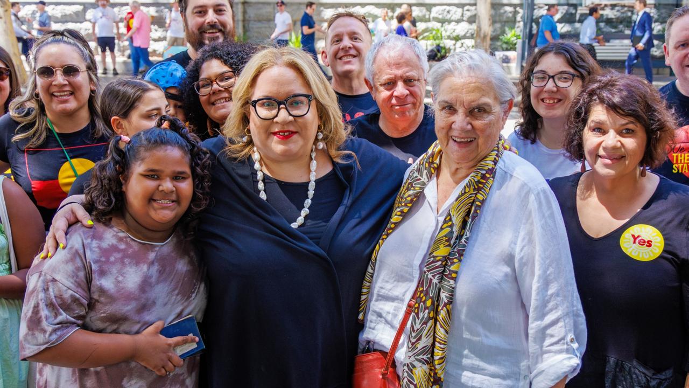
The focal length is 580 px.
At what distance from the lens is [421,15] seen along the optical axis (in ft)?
55.8

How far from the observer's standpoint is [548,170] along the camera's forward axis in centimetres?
337

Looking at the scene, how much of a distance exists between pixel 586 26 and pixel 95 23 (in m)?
13.3

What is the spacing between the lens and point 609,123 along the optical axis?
2.56 meters

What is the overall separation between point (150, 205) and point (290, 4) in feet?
52.2

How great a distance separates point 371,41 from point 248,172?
8.61 feet

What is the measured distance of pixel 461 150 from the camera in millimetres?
2408

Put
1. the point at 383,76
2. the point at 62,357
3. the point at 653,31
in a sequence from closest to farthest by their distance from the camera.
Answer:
1. the point at 62,357
2. the point at 383,76
3. the point at 653,31

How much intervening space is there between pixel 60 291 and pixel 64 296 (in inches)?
1.0

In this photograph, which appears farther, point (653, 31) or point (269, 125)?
point (653, 31)

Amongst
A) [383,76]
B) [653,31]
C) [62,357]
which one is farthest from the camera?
[653,31]

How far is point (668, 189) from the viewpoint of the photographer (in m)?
2.52

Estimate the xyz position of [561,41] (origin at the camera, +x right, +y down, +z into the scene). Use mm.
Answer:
(1319, -927, 3500)

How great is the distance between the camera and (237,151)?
2.72m

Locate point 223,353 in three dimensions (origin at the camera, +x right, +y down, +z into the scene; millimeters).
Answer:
(-532, 697, 2527)

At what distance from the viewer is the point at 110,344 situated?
2.29 metres

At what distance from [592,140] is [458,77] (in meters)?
0.72

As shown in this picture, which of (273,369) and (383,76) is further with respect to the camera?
(383,76)

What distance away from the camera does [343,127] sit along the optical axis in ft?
9.44

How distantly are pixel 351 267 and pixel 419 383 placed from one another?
57cm

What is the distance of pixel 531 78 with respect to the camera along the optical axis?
3545mm

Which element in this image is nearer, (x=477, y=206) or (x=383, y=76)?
(x=477, y=206)

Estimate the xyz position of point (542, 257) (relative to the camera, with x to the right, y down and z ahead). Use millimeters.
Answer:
(752, 240, 2186)
